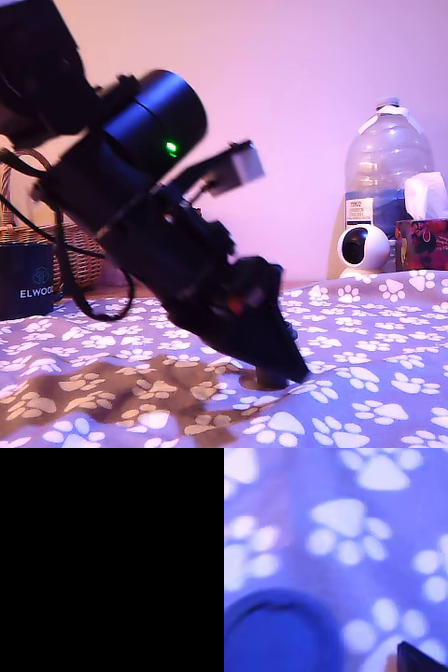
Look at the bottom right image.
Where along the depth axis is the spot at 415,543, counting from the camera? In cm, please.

about 16.8 cm

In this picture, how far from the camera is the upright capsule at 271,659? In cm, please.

about 10.3 cm

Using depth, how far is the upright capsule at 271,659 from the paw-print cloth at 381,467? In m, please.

about 0.107 m

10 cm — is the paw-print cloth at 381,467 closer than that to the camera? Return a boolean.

false

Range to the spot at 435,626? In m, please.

about 0.153 m

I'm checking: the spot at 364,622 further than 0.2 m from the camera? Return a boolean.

false

